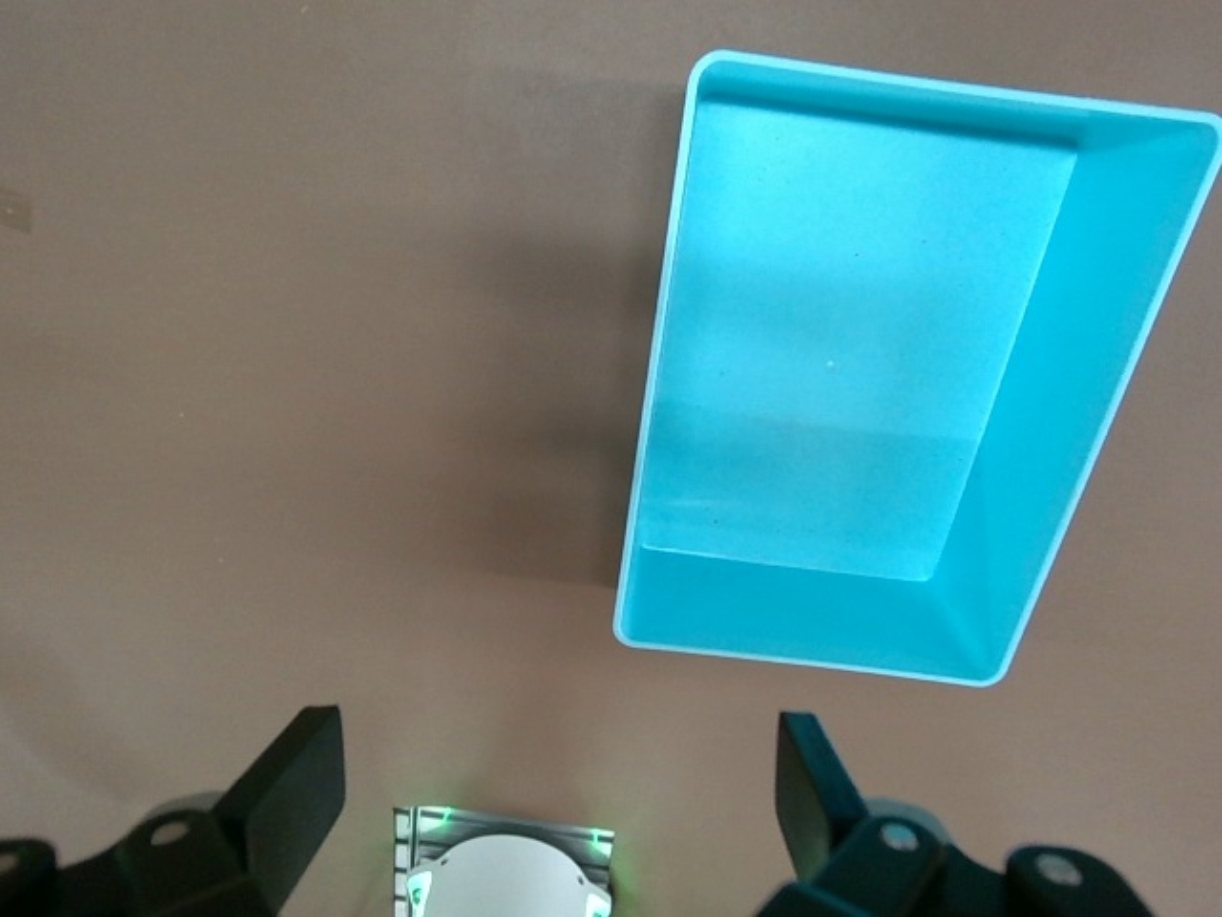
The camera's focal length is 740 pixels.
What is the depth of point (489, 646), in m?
0.579
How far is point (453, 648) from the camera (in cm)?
58.1
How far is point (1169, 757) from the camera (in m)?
0.601
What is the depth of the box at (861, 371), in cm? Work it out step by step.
True span: about 26.2 cm
Edges: (653, 343), (1118, 407)
Apparent span = sqrt((1118 - 653)^2 + (407 - 343)^2) = 469 px
Distance from the camera = focal length * true span / apparent span = 740 * 26.2 / 469 = 41.3 cm
